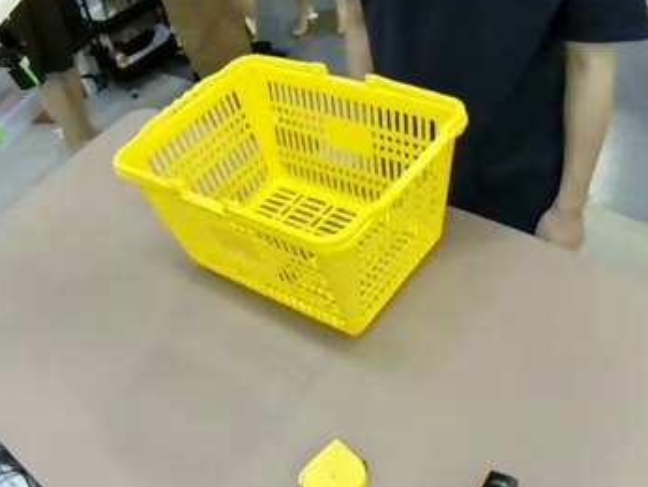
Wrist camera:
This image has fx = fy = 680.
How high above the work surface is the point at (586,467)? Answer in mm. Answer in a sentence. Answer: Measured up from the work surface, the point at (586,467) is at 0 millimeters.
